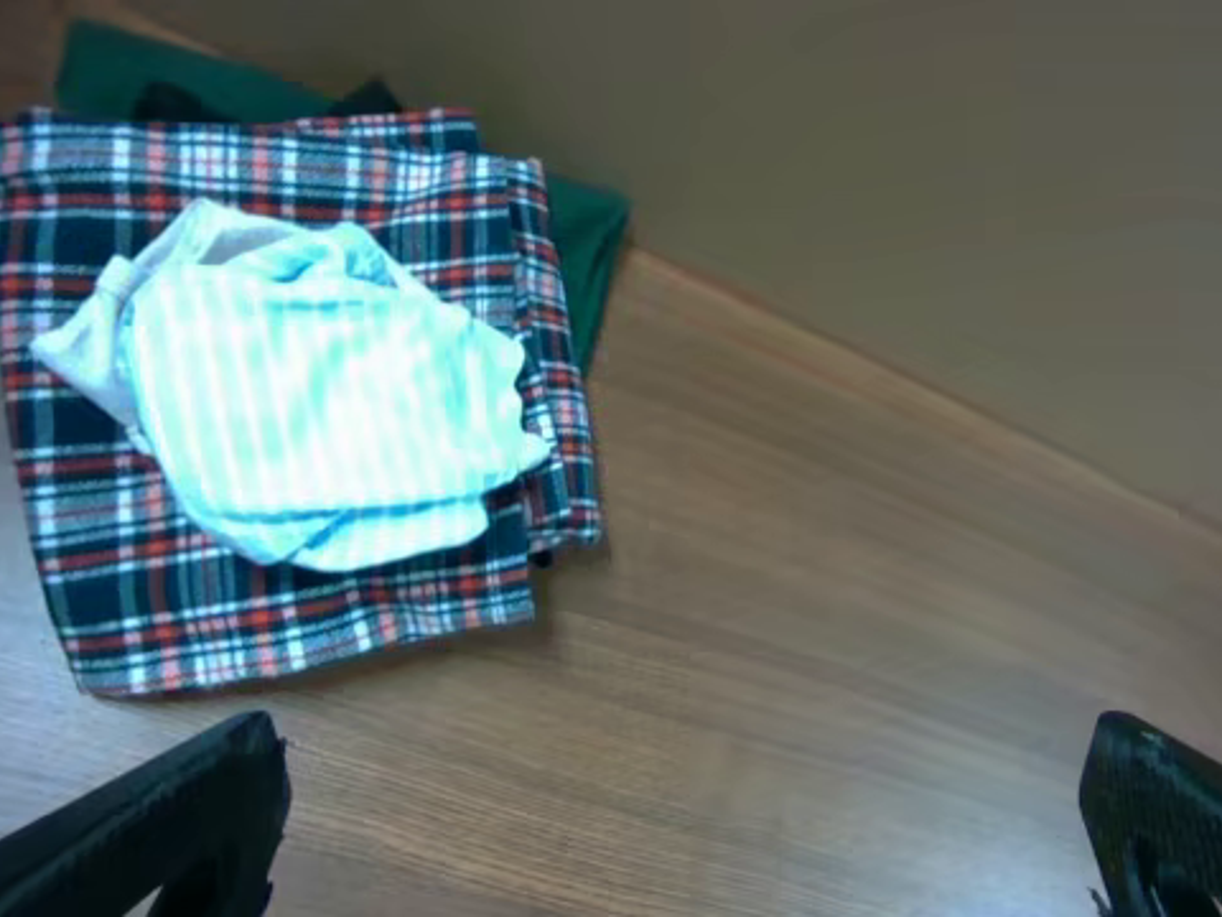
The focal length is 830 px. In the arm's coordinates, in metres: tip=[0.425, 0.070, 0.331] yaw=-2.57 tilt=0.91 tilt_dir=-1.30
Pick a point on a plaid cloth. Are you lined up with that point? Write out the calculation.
Plaid cloth: at (176, 620)
Where the gripper would land, going straight down: (429, 788)
Offset right in the picture ≈ -0.113 m
Offset up in the picture ≈ 0.062 m
Picture right, in the arm's axes = (cos(yaw), sin(yaw)) = (cos(-2.57), sin(-2.57)) = (-0.841, -0.541)
Picture up, in the arm's axes = (-sin(yaw), cos(yaw)) = (0.541, -0.841)
Move = offset right × picture right + offset up × picture up = -0.113 × (-0.841, -0.541) + 0.062 × (0.541, -0.841) = (0.129, 0.009) m
Target = tip + move = (0.425, 0.070) + (0.129, 0.009) = (0.554, 0.079) m
Distance to move = √(0.129² + 0.009²) = 0.129 m
Lined up (within 0.02 m)? 0.129 ≥ 0.02, so no
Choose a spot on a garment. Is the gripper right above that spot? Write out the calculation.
Garment: at (309, 385)
Where the gripper would land, going straight down: (429, 788)
Offset right in the picture ≈ -0.072 m
Offset up in the picture ≈ 0.141 m
Picture right, in the arm's axes = (cos(yaw), sin(yaw)) = (cos(-2.57), sin(-2.57)) = (-0.841, -0.541)
Picture up, in the arm's axes = (-sin(yaw), cos(yaw)) = (0.541, -0.841)
Move = offset right × picture right + offset up × picture up = -0.072 × (-0.841, -0.541) + 0.141 × (0.541, -0.841) = (0.137, -0.080) m
Target = tip + move = (0.425, 0.070) + (0.137, -0.080) = (0.562, -0.010) m
Distance to move = √(0.137² + (-0.080)²) = 0.159 m
Lined up (within 0.02 m)? 0.159 ≥ 0.02, so no
